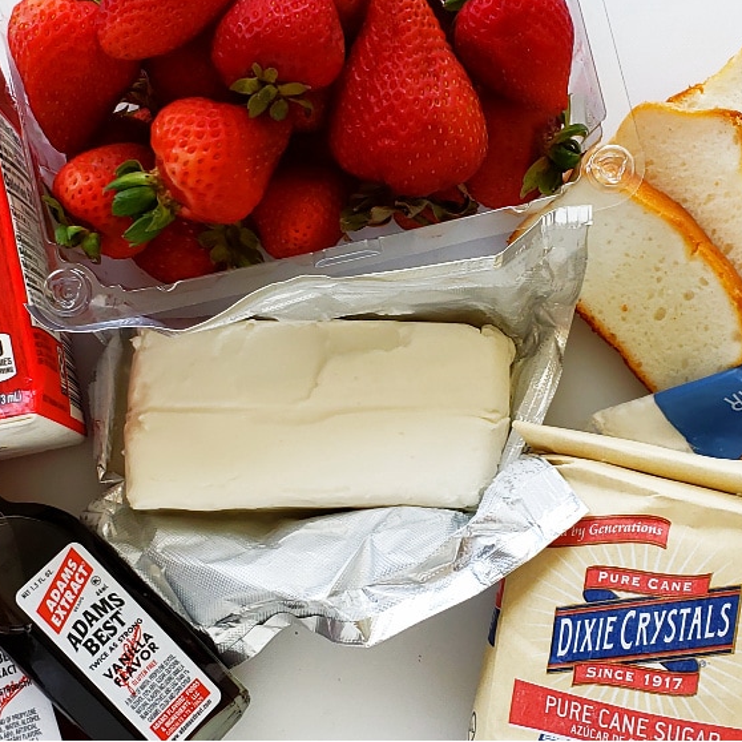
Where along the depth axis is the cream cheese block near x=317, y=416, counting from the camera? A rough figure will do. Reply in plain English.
Seen from the camera, the cream cheese block near x=317, y=416 lies at a depth of 16 in.

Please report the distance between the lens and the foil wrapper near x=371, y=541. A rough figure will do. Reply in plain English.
The foil wrapper near x=371, y=541 sits 16 in from the camera.

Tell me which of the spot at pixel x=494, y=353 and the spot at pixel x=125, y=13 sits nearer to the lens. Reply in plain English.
Of the two, the spot at pixel x=494, y=353 and the spot at pixel x=125, y=13, the one nearest the camera is the spot at pixel x=125, y=13.

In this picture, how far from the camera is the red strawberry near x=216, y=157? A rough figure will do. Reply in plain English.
Measured from the camera, the red strawberry near x=216, y=157 is 14 in away.

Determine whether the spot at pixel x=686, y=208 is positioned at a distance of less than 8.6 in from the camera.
No.

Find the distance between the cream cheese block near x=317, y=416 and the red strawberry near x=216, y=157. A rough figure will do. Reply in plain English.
The distance of the cream cheese block near x=317, y=416 from the red strawberry near x=216, y=157 is about 4 in.

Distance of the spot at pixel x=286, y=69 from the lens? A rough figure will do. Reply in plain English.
The distance from the camera to the spot at pixel x=286, y=69 is 14 in.

